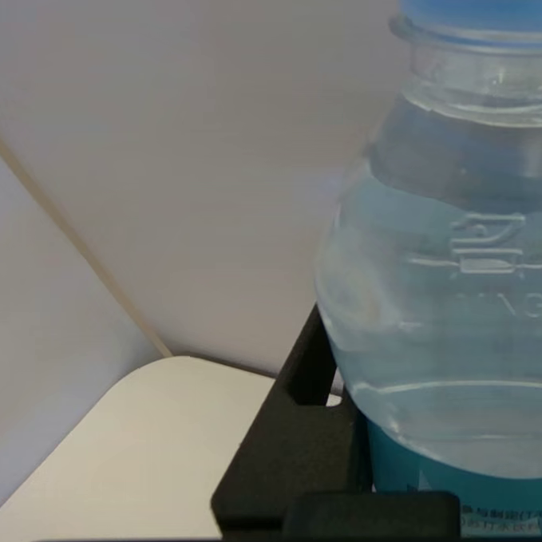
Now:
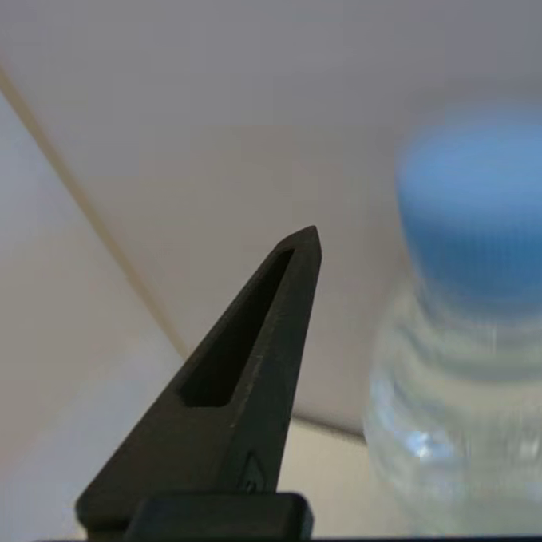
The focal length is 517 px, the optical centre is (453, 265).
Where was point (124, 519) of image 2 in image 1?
on the gripper
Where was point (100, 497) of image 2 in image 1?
on the gripper
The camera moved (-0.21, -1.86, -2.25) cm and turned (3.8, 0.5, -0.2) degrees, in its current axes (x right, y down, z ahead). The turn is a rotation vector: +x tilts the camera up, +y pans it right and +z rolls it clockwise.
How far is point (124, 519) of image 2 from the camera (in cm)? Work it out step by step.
Same point in image 1: it moves with the camera, so can't triangulate
Estimated depth ~ 5.8 cm
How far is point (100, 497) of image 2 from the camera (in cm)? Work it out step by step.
Same point in image 1: it moves with the camera, so can't triangulate
Estimated depth ~ 6.0 cm
